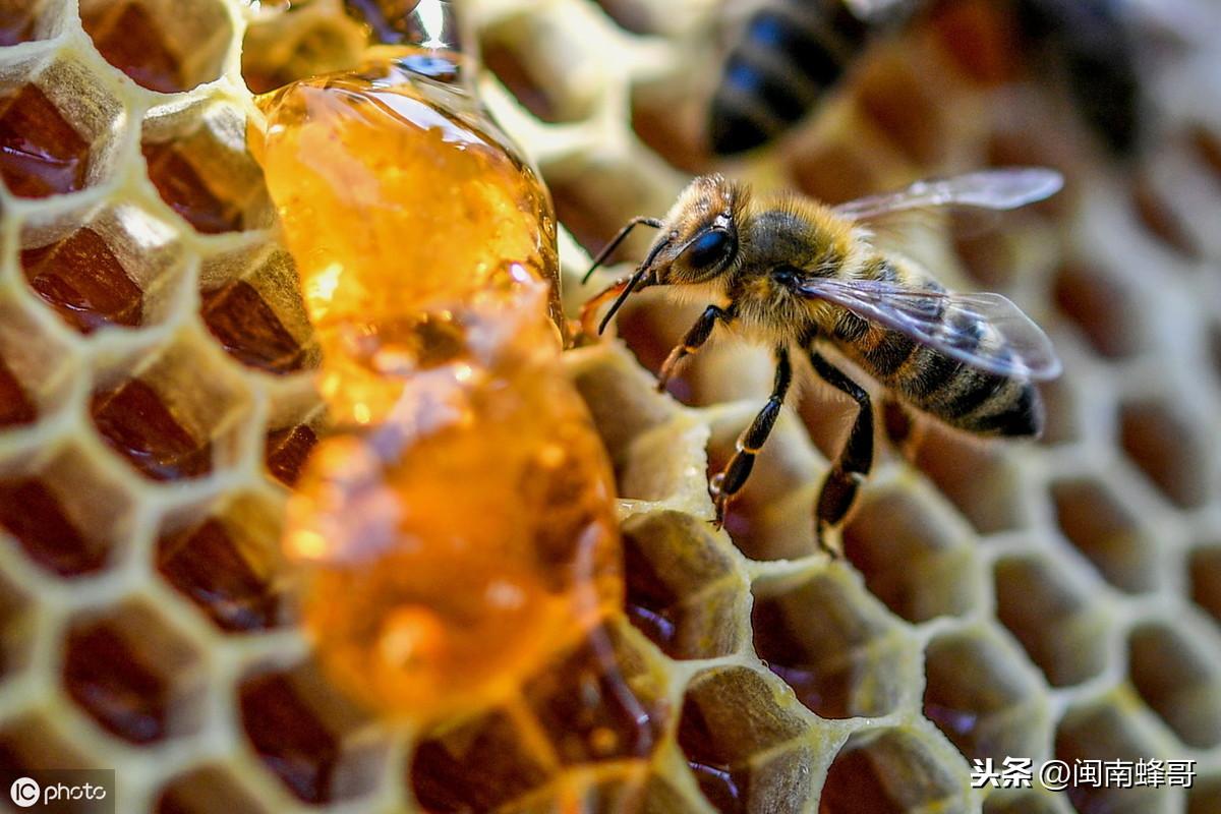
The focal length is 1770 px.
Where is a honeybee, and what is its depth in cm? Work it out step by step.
Position in the image: (847, 310)
Edge pixels: (608, 248), (1058, 372)
Size in the image = sqrt((1058 - 608)^2 + (372 - 248)^2) = 467 px
Real size: about 1.3 cm
Distance from the camera = focal length * real size / size in the image = 1770 * 1.3 / 467 = 4.9 cm
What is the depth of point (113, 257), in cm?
4.8
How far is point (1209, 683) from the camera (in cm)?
5.9
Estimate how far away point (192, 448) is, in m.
0.05
